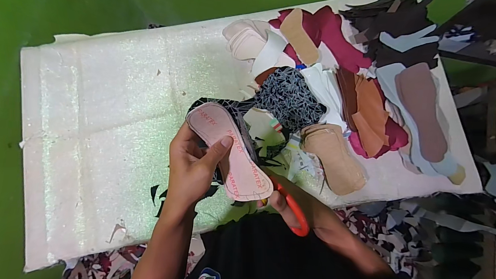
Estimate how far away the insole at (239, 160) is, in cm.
29.3
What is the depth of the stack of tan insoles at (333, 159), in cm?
57.0
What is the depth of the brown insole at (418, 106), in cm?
57.6
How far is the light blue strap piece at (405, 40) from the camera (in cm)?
58.5
